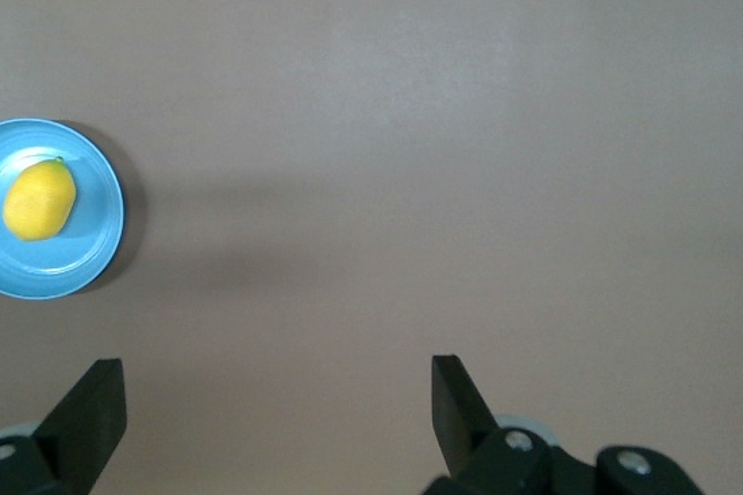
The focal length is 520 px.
Looking at the image, is the lemon situated on the gripper's left or right?
left
How much farther forward along the gripper's pointing direction is the lemon than the fingertips (mm)? No need to be exact. Number only.
362
